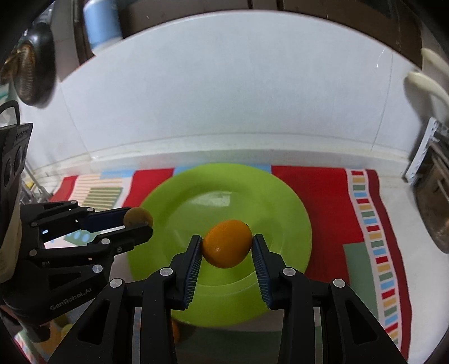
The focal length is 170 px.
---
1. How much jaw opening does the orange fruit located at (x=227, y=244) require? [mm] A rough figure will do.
I'd put it at 36 mm.
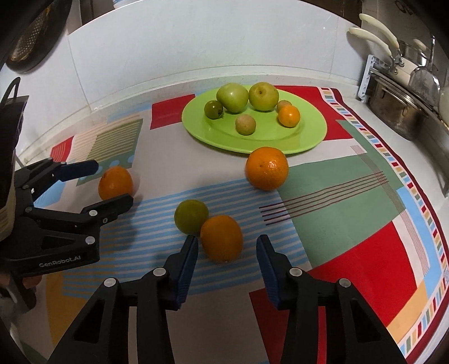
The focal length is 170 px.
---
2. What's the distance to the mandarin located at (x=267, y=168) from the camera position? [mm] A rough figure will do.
Approximately 144 mm.
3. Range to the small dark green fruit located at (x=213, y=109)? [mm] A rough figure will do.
Close to 228 mm.
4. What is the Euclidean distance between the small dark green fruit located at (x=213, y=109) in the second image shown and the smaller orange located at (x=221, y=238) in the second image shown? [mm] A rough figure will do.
Approximately 190 mm.
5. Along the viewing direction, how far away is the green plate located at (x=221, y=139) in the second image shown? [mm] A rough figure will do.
Close to 194 mm.
